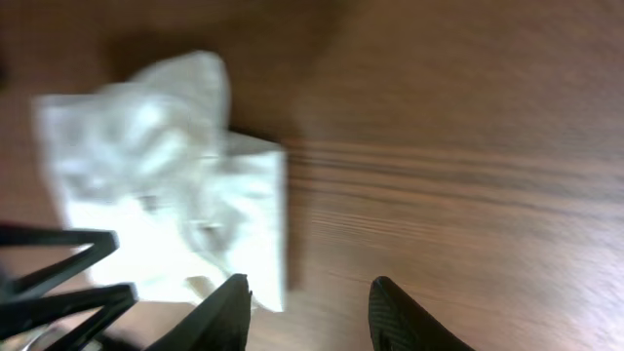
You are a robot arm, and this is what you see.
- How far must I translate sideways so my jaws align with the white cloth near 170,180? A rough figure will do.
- left by 9 centimeters
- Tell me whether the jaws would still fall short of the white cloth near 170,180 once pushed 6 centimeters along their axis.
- yes
